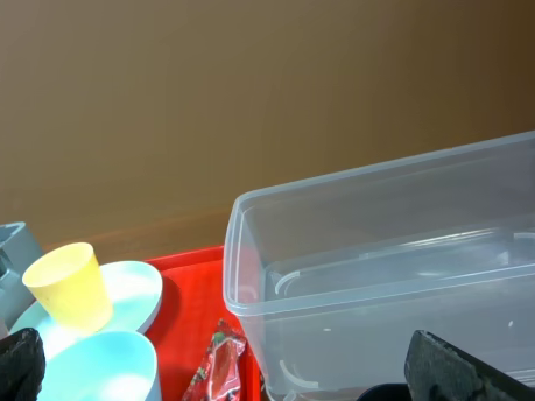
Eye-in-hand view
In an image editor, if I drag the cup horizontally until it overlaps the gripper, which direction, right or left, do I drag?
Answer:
right
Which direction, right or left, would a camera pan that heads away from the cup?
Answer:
right
